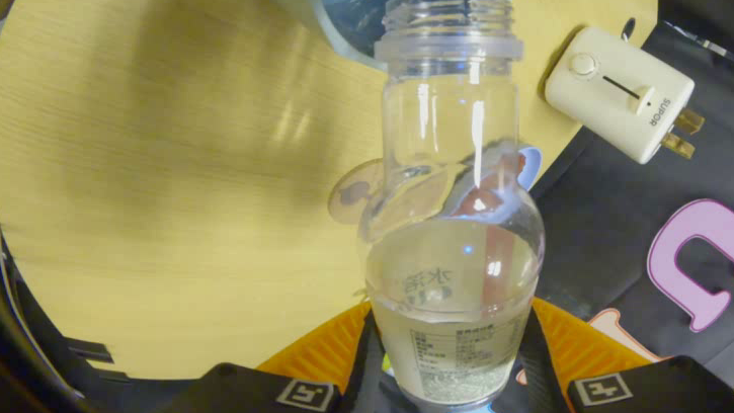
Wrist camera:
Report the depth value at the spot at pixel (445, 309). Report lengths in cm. about 9.3 cm
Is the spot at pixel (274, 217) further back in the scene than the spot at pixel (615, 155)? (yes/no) no
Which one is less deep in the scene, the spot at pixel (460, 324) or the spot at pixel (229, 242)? the spot at pixel (460, 324)
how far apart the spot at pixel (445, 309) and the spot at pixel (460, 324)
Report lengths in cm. about 0.8 cm
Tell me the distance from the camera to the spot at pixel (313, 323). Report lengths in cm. about 54.1 cm
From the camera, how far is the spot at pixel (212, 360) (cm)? about 48.8 cm
